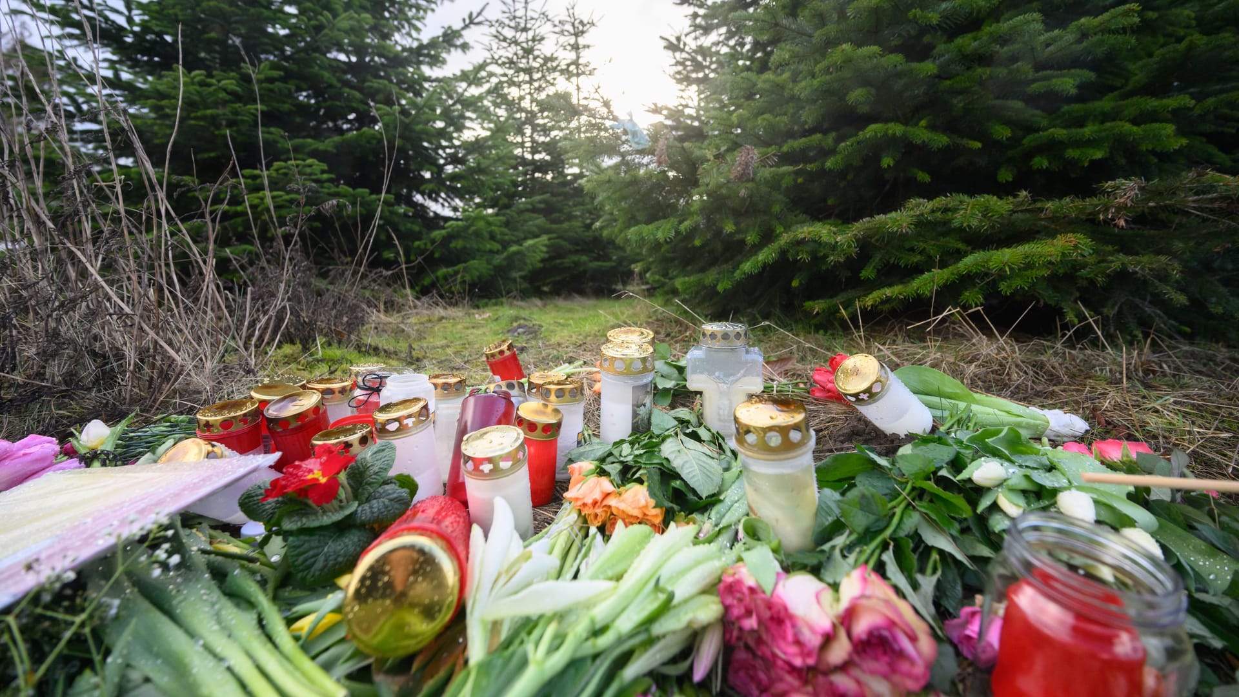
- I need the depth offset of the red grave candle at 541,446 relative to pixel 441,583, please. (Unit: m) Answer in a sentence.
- Depth difference is 0.218 meters.
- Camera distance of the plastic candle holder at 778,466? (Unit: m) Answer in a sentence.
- The plastic candle holder at 778,466 sits about 0.422 meters away.
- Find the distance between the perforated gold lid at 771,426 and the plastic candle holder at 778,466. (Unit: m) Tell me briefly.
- Just about 0.036 meters.
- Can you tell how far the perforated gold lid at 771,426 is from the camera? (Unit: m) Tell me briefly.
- Somewhere near 0.412 meters.
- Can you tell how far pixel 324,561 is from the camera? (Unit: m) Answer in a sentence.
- The depth is 0.406 meters.
